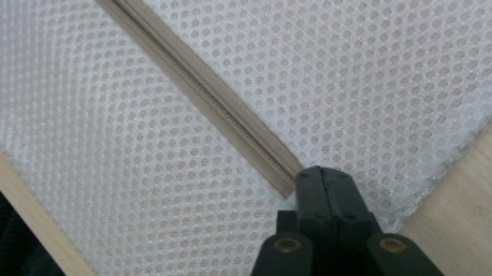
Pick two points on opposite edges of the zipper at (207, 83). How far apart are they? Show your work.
Physical size ≈ 1.2 cm
Edges: (191, 100), (216, 75)
Size in pixels = √((216 − 191)² + (100 − 75)²) = 35 px
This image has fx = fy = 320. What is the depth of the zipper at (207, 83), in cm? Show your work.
Depth = focal length × physical size / size in pixels = 320 × 1.2 / 35 = 11.0 cm
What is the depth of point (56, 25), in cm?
13.6
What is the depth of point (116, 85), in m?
0.128
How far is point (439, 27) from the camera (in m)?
0.093
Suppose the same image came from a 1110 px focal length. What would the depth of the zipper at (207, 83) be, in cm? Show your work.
Depth = focal length × physical size / size in pixels = 1110 × 1.2 / 35 = 38.1 cm
